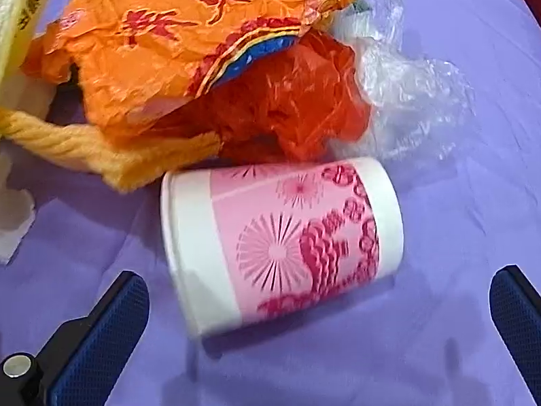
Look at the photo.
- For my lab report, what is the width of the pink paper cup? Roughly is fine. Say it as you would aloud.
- Six centimetres
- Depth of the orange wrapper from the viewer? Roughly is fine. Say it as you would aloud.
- Fifteen centimetres
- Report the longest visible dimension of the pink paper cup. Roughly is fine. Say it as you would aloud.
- Nine centimetres
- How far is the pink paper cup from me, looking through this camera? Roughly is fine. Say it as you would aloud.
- Fourteen centimetres
